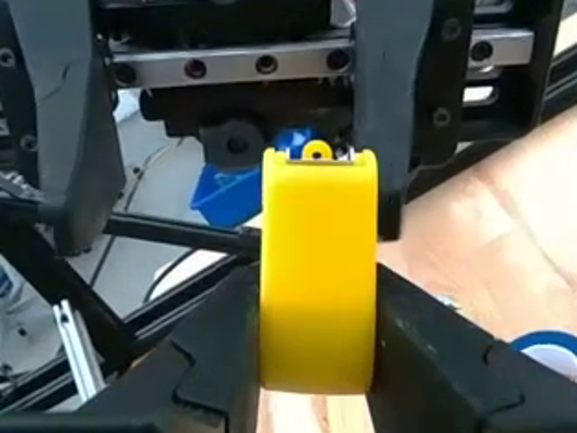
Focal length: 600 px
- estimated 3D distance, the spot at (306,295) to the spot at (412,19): 0.081 m
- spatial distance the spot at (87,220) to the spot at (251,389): 0.053 m
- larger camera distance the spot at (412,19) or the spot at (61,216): the spot at (412,19)
